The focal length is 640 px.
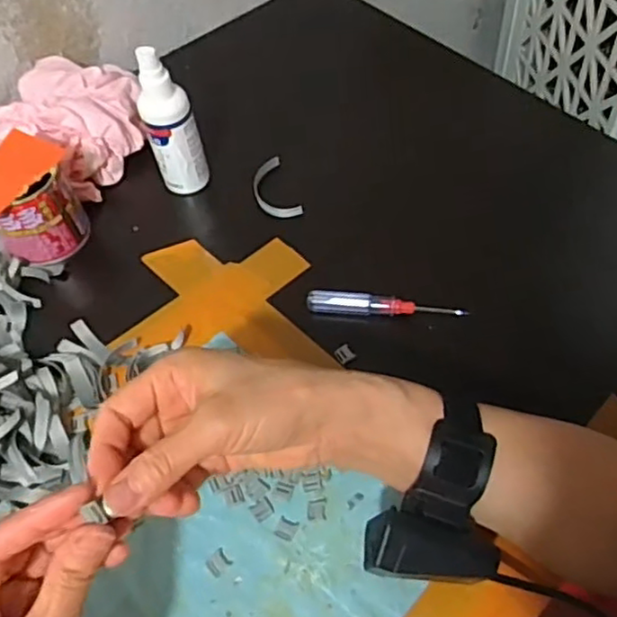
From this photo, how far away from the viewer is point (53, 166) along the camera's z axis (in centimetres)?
50.1

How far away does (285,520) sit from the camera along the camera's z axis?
407mm

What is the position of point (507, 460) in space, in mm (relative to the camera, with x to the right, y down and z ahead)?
(112, 85, 344)

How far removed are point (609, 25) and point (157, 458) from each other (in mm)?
697

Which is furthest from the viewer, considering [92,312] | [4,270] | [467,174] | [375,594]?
[467,174]

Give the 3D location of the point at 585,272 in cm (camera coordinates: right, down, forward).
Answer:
(27.6, -3.6, 60.2)

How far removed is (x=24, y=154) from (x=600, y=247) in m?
0.50

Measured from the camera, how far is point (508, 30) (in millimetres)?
969

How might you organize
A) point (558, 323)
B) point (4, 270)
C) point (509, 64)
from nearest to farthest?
point (4, 270) → point (558, 323) → point (509, 64)

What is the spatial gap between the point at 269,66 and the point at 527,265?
0.37 m

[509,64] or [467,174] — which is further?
[509,64]

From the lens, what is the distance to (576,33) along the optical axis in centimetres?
77.1

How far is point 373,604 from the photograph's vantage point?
375mm

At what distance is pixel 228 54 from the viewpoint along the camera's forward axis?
72.3cm

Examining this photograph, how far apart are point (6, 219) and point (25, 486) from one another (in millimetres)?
196

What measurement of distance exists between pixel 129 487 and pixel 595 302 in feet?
1.57

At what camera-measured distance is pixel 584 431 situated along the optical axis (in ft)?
1.15

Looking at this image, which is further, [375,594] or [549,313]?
[549,313]

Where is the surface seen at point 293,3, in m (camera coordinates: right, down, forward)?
(-0.014, -0.350, 0.735)

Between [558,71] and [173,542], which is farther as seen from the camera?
[558,71]

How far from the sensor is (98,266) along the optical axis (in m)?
0.59

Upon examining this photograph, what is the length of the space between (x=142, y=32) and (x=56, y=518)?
52.3 cm

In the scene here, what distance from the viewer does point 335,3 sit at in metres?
0.73
